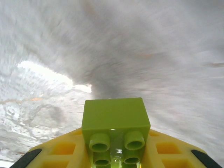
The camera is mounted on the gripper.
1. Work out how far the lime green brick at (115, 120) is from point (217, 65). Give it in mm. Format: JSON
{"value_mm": 139}
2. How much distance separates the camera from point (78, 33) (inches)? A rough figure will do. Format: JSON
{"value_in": 4}
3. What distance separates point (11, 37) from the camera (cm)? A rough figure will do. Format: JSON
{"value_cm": 10}
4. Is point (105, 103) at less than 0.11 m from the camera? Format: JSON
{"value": true}
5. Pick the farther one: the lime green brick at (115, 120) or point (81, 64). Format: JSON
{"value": "point (81, 64)"}
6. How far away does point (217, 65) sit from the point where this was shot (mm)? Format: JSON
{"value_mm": 144}
